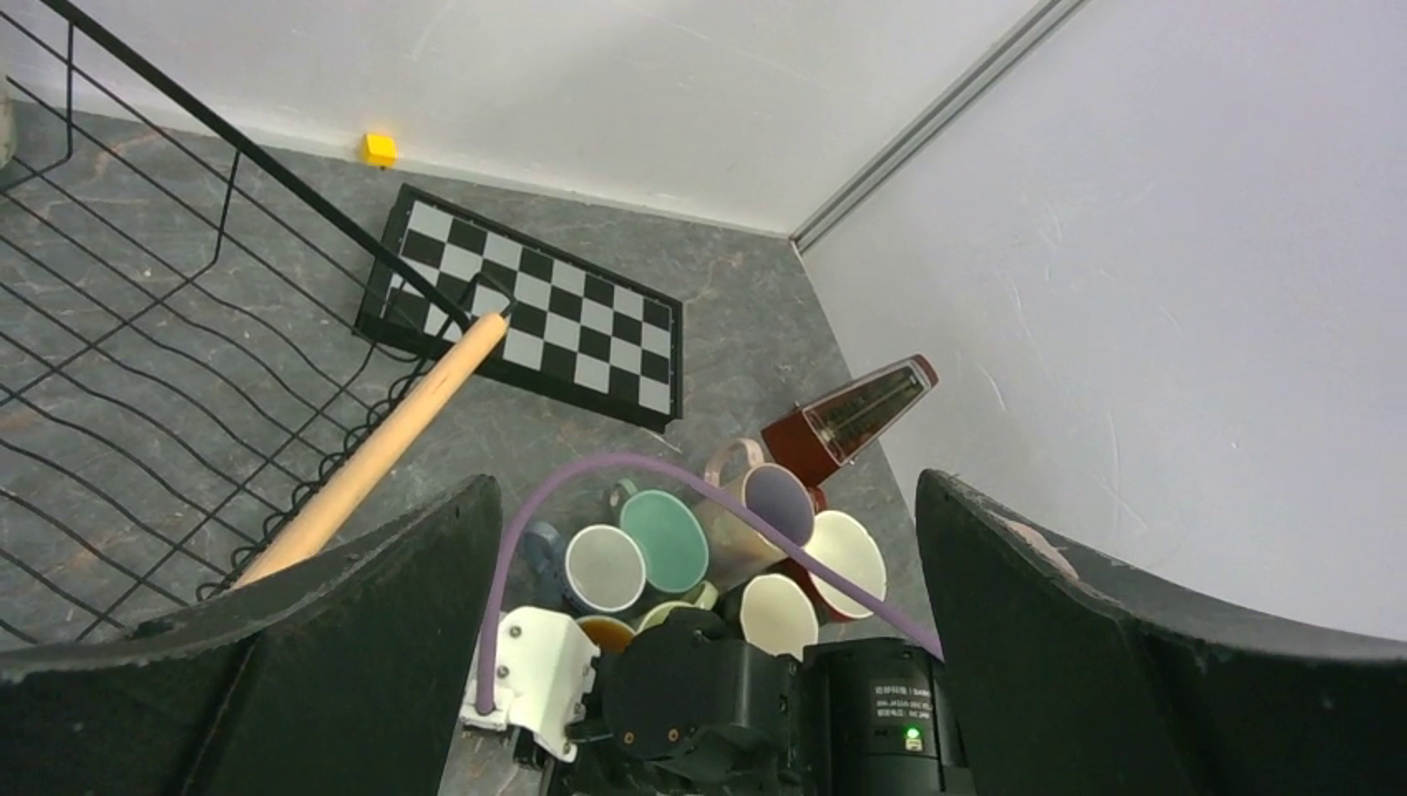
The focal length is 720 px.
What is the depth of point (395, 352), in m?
0.630
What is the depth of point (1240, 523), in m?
0.718
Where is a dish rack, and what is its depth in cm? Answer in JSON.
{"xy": [198, 385], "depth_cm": 52.4}
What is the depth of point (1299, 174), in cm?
67.9
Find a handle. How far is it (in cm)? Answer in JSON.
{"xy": [344, 493], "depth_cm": 35.8}
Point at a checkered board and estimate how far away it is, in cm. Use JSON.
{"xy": [588, 349], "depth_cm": 71.2}
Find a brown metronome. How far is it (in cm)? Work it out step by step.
Position in the image: (818, 438)
Edges: (837, 388), (870, 440)
Size in the image = √((870 − 837)² + (440 − 388)²) = 62 px
Actual size ≈ 6.8 cm
Distance = focal length × actual size / size in the image = 720 × 6.8 / 62 = 79.0 cm
